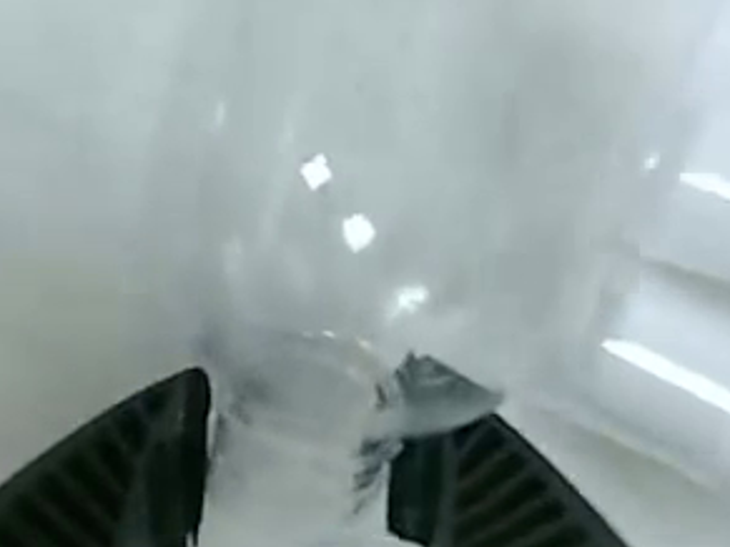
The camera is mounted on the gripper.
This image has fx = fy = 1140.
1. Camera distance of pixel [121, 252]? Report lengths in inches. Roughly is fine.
5 in
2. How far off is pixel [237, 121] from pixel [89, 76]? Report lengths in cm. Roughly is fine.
2 cm
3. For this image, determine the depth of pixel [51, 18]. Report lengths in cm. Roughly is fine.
13 cm
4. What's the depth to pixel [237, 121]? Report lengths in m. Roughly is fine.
0.13 m
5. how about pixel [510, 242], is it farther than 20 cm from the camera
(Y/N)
N
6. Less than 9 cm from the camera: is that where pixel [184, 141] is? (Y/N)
N
